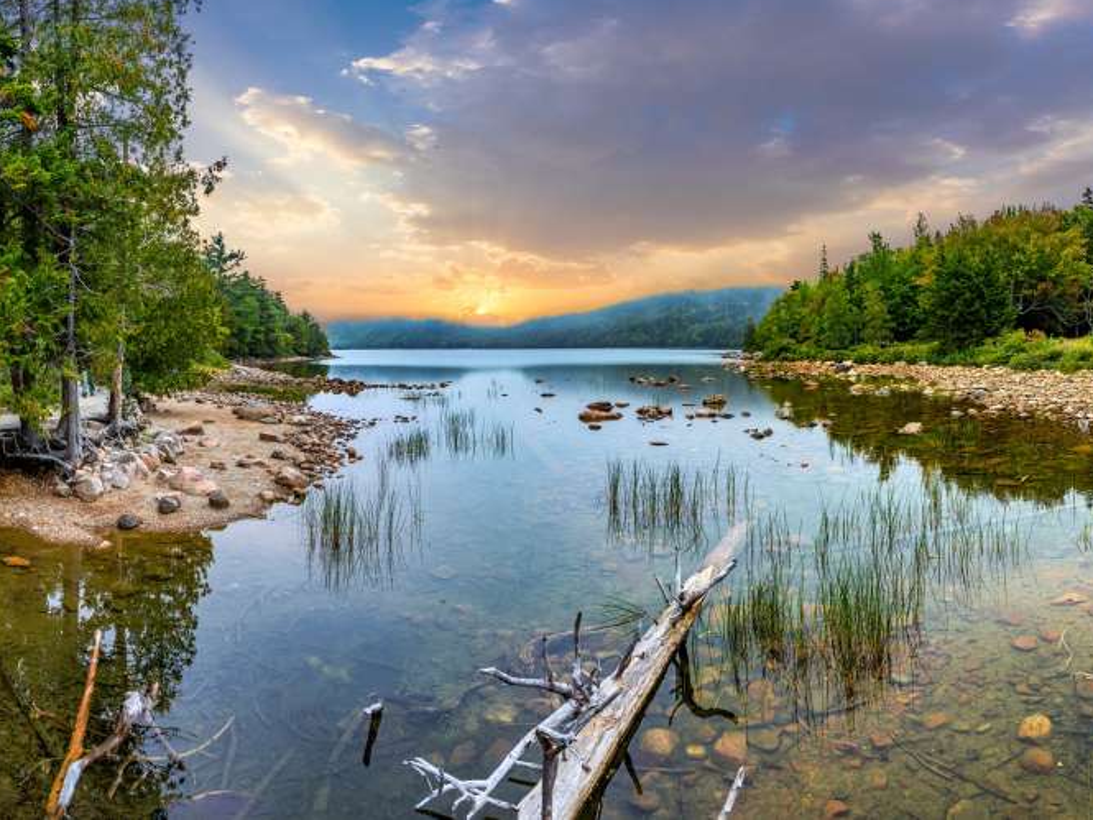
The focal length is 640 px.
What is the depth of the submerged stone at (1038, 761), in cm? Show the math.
Opposite edges: (1020, 760), (1055, 760)
True size ≈ 29.9 cm
Apparent size = 1055 - 1020 = 35 px
Depth = focal length * true size / apparent size = 640 * 29.9 / 35 = 546.7 cm
